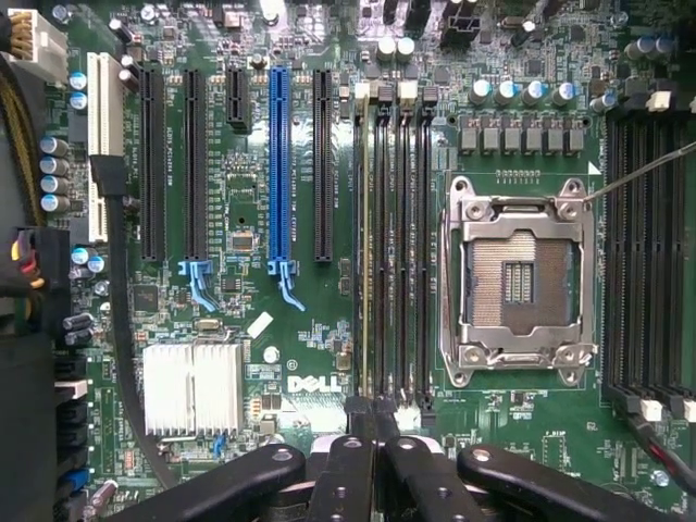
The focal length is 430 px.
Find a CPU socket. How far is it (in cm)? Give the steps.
Position in the image: (516, 276)
Endpoints: (516, 197), (518, 369)
Apparent size = √((518 − 516)² + (369 − 197)²) = 172 px
Real size ≈ 8.4 cm
Depth = focal length × real size ÷ apparent size = 430 × 8.4 ÷ 172 = 21.0 cm
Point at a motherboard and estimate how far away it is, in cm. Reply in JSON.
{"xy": [363, 218], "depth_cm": 20.9}
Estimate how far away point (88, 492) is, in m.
0.211
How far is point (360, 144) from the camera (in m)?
0.208
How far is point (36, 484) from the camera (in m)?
0.176
